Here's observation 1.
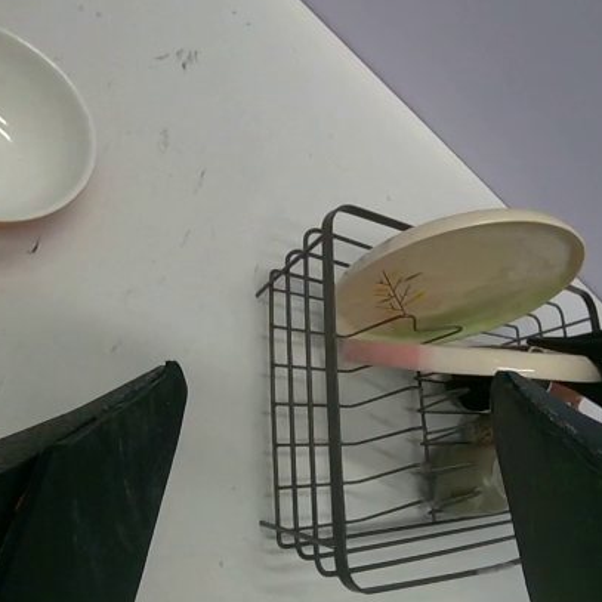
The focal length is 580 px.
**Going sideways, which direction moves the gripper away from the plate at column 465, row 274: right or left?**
left

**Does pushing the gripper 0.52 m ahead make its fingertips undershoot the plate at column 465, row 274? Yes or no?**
no

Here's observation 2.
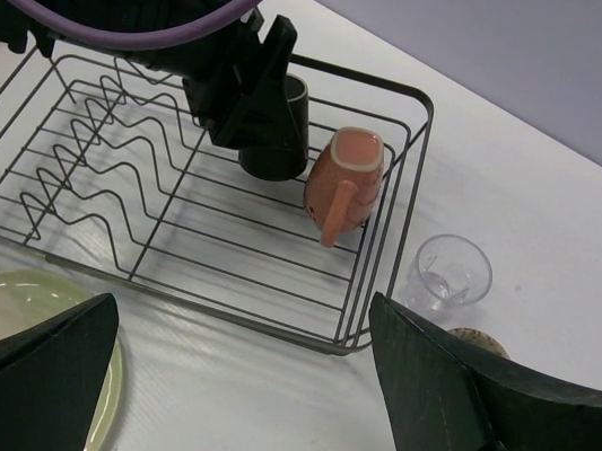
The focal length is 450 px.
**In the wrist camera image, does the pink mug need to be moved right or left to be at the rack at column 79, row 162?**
left

